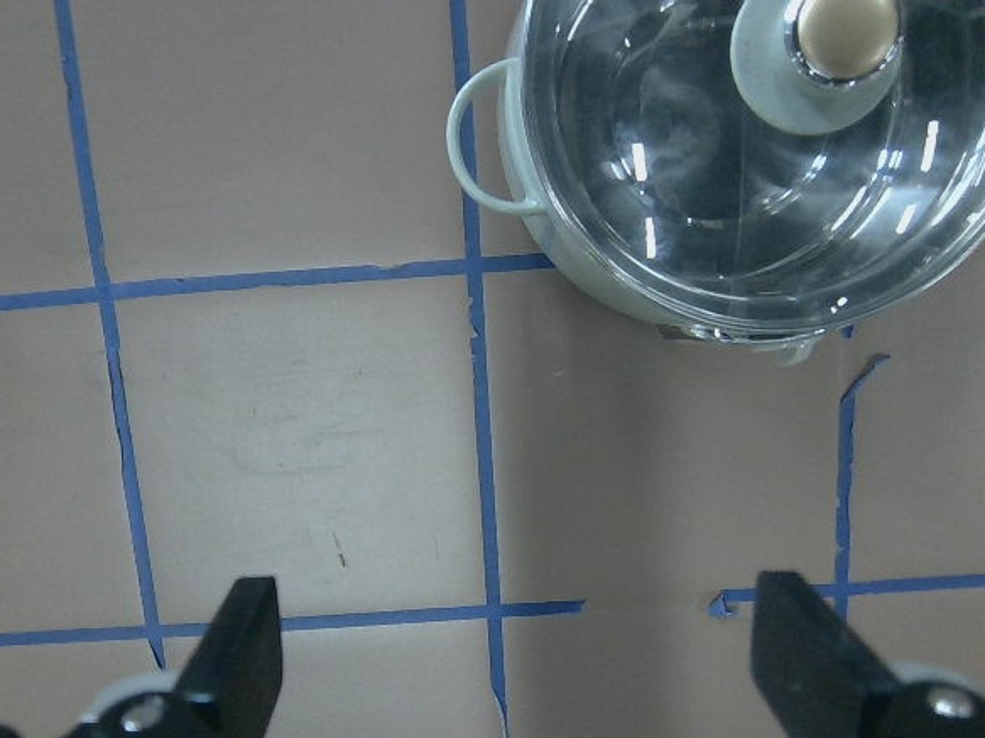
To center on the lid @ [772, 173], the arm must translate right.
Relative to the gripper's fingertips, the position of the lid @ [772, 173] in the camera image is higher.
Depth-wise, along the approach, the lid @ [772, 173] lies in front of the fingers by 0.304 m.
